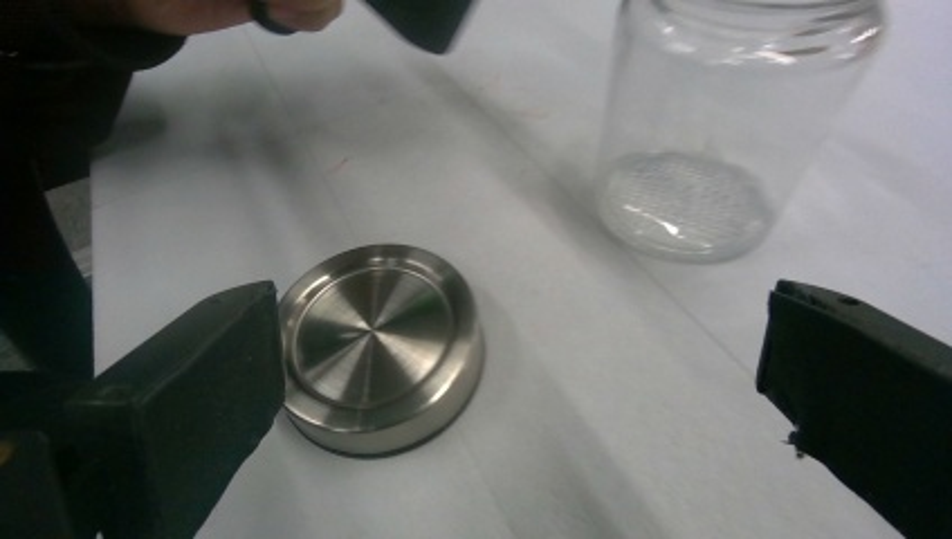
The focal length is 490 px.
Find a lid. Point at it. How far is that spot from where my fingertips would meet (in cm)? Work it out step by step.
Where the fingertips would meet: at (513, 297), depth ~ 11.2 cm
Lid: at (376, 342), depth ~ 15.8 cm
Ahead = object depth - fingertip depth = 15.8 - 11.2 = 4.6 cm
Right of the fingertips ~ -4.1 cm
Down from the fingertips ~ 1.7 cm
Distance = sqrt(ahead**2 + right**2 + down**2) = sqrt(4.6**2 + (-4.1)**2 + 1.7**2) = 6.4 cm
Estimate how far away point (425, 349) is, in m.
0.155
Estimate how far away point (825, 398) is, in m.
0.078
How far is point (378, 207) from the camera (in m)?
0.223
